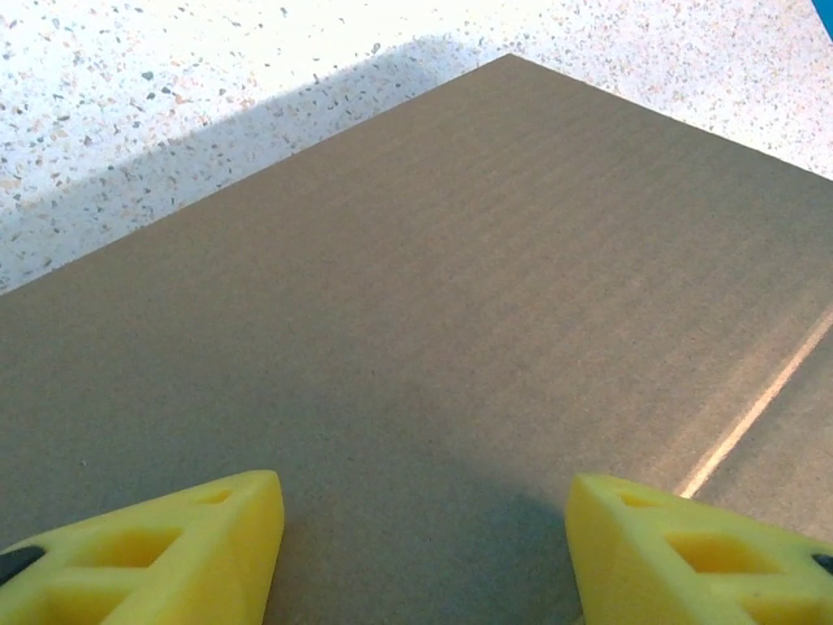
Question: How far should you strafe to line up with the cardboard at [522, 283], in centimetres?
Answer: right by 2.6 centimetres

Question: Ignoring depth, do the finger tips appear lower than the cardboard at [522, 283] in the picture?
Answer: yes

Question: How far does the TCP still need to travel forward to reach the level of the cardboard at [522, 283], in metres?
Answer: 0.055 metres

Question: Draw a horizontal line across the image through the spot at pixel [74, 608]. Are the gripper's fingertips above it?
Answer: yes

